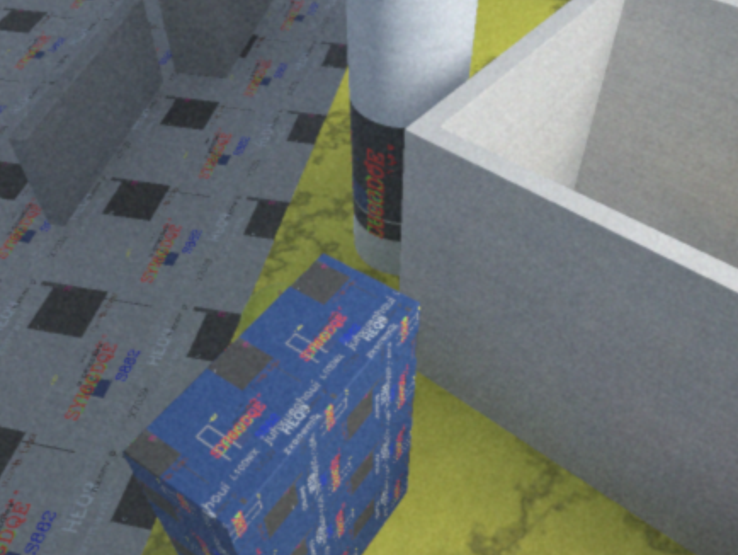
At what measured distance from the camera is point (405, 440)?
1.448 feet

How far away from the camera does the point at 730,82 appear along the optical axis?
1.769 feet

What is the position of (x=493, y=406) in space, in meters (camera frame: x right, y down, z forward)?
(0.091, 0.094, 0.531)

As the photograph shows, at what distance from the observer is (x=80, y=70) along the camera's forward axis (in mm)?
1649

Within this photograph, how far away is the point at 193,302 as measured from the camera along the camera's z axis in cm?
151.4

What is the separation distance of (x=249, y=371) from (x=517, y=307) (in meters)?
0.189

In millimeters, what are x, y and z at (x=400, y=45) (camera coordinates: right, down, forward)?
(20, -149, 482)

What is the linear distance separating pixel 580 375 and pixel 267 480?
0.229m

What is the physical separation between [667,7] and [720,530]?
0.359 m

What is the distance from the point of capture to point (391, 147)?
21.39 inches

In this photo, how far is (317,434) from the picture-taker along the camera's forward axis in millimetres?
315

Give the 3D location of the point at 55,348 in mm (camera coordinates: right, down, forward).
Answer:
(-618, 140, 1438)

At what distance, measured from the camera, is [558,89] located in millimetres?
538

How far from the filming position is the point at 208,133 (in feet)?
6.212

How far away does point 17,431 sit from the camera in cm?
131.2
